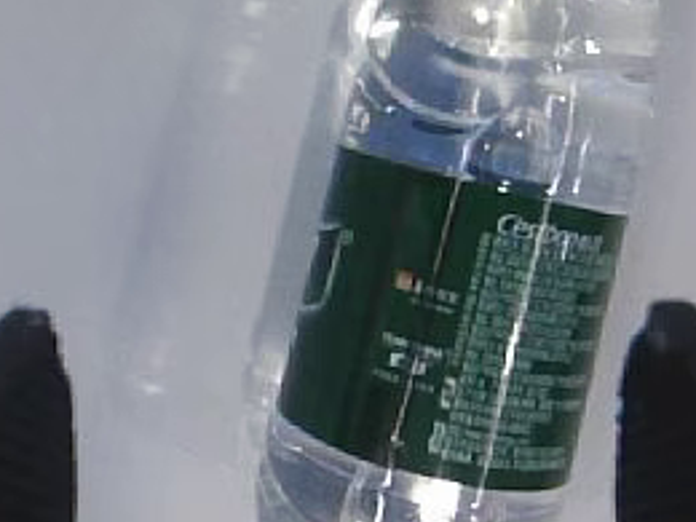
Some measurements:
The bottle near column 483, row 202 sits 9 in from the camera.
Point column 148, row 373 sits 12 in from the camera.
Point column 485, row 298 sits 9 in from the camera.
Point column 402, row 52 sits 10 in from the camera.
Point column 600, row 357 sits 12 in from the camera.
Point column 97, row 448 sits 12 in from the camera.
